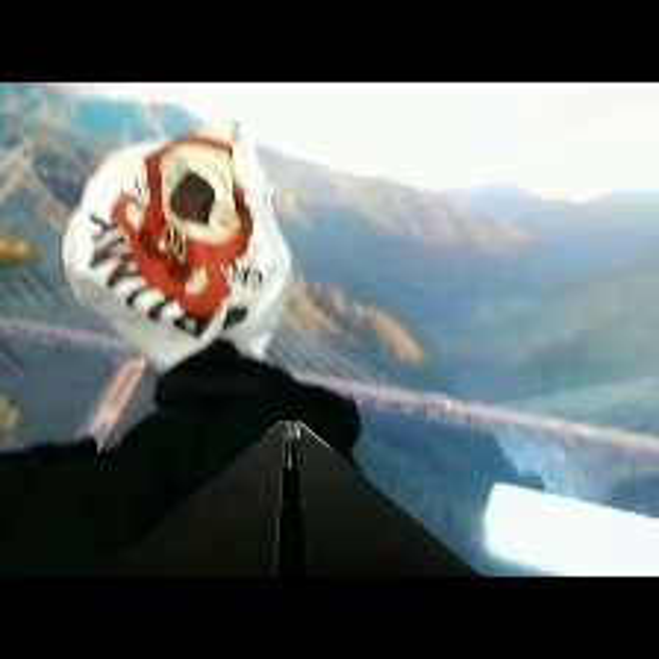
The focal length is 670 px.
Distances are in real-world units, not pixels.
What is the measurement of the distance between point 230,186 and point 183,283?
0.106m

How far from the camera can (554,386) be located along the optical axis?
54.9 cm

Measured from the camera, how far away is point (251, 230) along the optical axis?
0.620 meters

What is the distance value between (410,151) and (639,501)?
0.462 meters

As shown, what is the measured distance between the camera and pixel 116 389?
0.675 meters

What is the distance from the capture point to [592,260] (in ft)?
2.025

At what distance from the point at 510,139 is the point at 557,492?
41.9cm

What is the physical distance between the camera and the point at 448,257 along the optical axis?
665 millimetres

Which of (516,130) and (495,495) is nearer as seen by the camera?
(495,495)

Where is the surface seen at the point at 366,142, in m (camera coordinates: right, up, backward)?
(0.096, 0.265, -0.801)

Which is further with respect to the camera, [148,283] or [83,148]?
[83,148]

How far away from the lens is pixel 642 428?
0.508 metres

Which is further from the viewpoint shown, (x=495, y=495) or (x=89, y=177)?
(x=89, y=177)

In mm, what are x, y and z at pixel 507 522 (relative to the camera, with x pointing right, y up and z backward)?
(163, -115, -495)

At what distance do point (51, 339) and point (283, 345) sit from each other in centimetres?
27.3

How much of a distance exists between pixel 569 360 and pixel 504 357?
0.051 meters

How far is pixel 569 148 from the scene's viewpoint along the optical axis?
0.706 meters

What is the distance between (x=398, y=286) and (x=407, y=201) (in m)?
0.123

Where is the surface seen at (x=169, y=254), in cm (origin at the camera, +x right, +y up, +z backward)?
(-10.6, 10.1, -61.4)

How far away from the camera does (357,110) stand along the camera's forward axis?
0.840 meters

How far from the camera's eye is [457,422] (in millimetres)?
551
